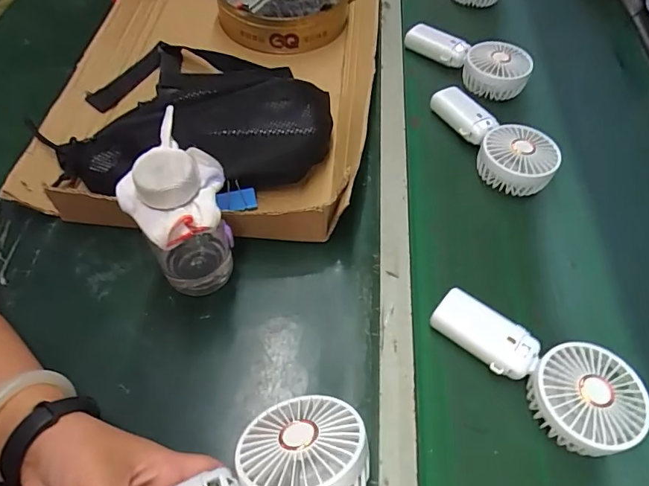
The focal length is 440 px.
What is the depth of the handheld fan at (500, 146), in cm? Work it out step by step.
Edge pixels: (430, 100), (559, 169)
True size ~ 18.4 cm
Size in the image = sqrt((559 - 430)**2 + (169 - 100)**2) = 146 px
Depth = focal length * true size / size in the image = 440 * 18.4 / 146 = 55.5 cm
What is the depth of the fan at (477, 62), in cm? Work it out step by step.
Edge pixels: (404, 43), (531, 75)
True size ~ 18.9 cm
Size in the image = sqrt((531 - 404)**2 + (75 - 43)**2) = 131 px
Depth = focal length * true size / size in the image = 440 * 18.9 / 131 = 63.5 cm
